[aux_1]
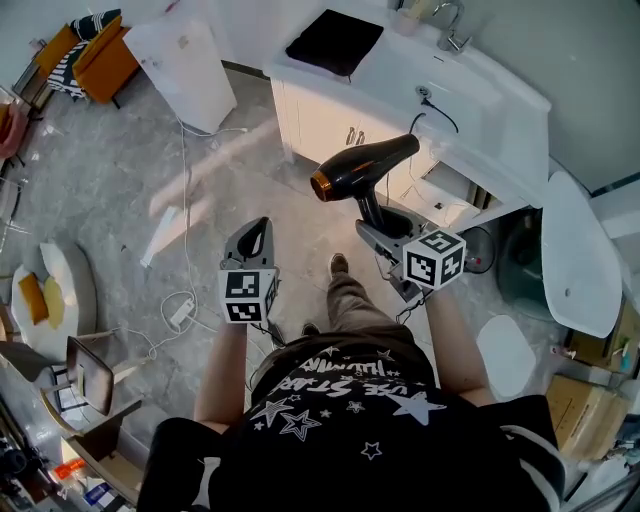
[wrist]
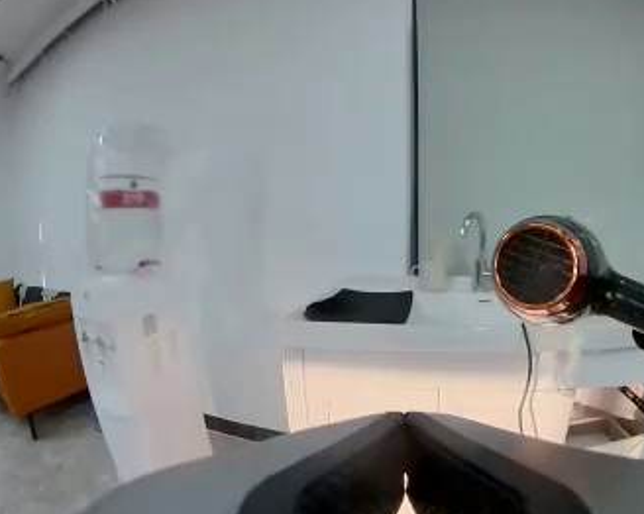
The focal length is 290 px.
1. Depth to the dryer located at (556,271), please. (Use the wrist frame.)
12.9 centimeters
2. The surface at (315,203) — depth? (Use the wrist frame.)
110.5 centimeters
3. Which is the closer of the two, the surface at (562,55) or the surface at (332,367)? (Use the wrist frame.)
the surface at (332,367)
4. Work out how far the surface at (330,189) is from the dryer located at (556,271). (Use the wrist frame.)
99.1 centimeters
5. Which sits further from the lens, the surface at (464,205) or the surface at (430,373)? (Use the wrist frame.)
the surface at (464,205)
